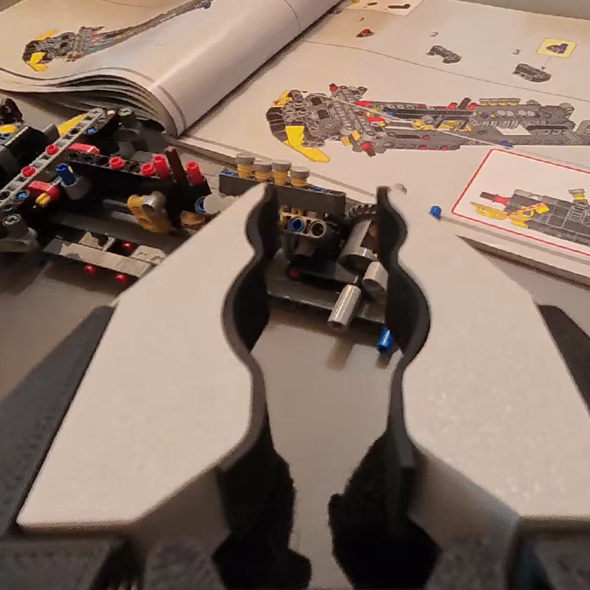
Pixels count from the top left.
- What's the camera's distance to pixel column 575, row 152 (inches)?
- Estimated at 9.7 in.
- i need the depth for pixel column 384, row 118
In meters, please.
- 0.282 m, roughly.
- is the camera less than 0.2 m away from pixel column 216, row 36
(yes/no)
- no
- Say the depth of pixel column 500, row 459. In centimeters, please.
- Somewhere near 7.0 cm.
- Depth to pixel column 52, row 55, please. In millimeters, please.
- Around 386 mm.
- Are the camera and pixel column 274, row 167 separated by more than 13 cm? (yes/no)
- yes
